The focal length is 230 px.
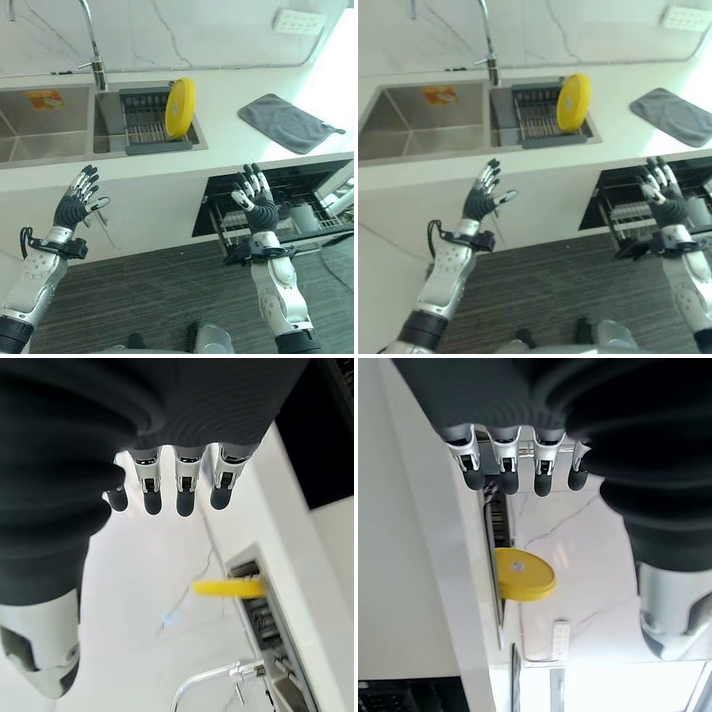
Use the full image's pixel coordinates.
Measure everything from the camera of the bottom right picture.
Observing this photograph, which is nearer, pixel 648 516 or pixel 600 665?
pixel 648 516

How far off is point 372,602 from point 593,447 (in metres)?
0.357

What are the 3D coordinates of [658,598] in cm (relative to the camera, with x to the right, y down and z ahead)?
(4.2, 2.2, 7.6)

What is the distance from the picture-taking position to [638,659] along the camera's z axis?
1066 millimetres

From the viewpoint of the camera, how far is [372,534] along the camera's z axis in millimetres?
276

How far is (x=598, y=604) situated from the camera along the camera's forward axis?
37.15 inches

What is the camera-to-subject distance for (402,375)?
68 mm

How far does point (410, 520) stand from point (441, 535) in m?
0.056

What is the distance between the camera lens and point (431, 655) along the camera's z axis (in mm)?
348

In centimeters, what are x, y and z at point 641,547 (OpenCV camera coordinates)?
(3.4, 0.4, 7.1)

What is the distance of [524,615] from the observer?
0.952 m

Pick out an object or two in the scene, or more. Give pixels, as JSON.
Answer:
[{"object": "yellow plate", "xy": [523, 573]}]

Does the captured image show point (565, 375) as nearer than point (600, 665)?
Yes

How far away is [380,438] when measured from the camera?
23.9 centimetres

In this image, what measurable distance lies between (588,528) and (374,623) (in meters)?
0.668

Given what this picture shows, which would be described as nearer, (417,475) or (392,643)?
(417,475)

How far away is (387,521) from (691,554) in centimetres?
29.7

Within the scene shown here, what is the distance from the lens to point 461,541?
0.242 m
